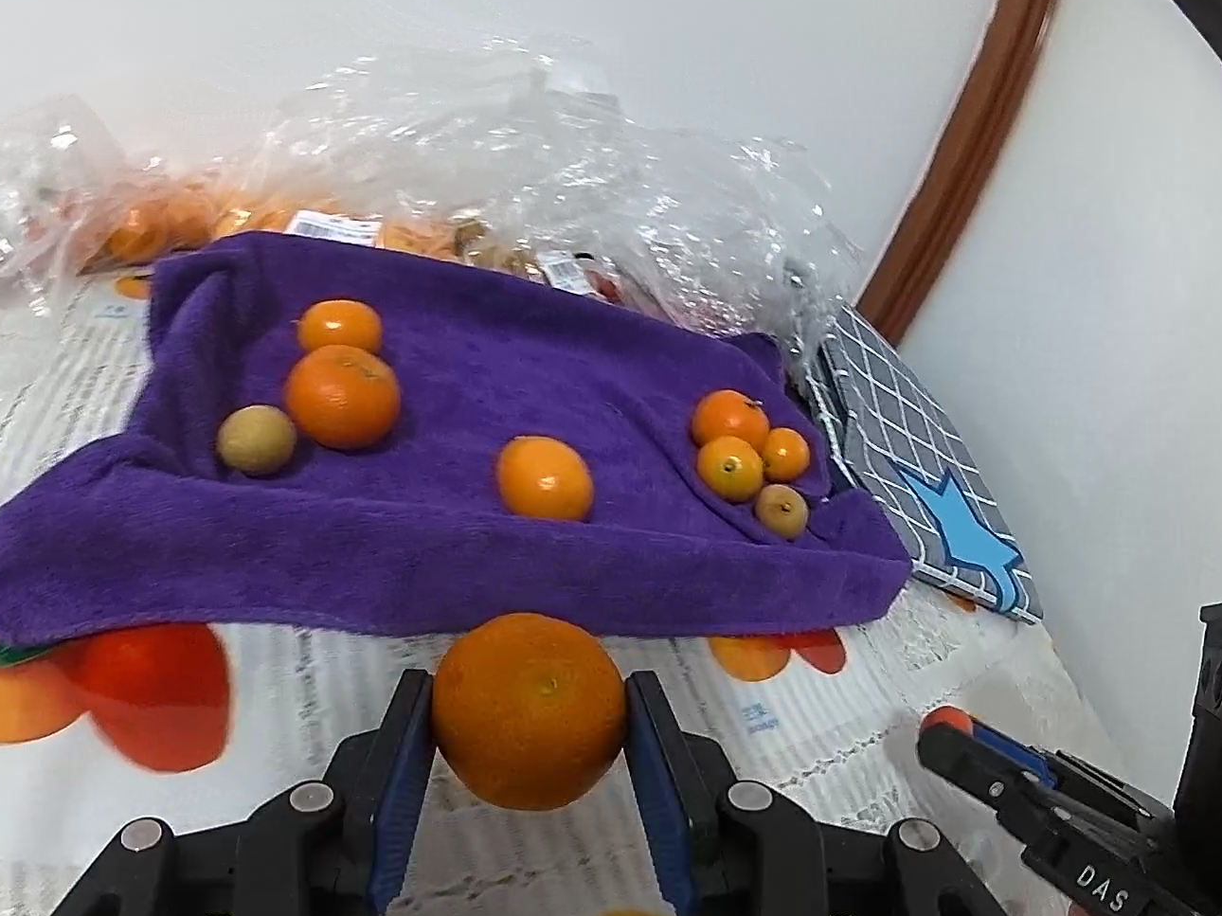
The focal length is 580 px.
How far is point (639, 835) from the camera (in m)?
0.146
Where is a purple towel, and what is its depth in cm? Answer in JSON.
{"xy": [442, 544], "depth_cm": 15.4}
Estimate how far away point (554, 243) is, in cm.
36.7
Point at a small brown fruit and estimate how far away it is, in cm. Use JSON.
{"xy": [256, 440], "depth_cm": 17.2}
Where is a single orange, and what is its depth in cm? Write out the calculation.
Position in the image: (546, 476)
Edge pixels: (496, 474), (593, 482)
Size in pixels = √((593 − 496)² + (482 − 474)²) = 97 px
True size ≈ 3.4 cm
Distance from the camera = focal length × true size / size in pixels = 580 × 3.4 / 97 = 20.3 cm
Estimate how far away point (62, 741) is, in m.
0.100
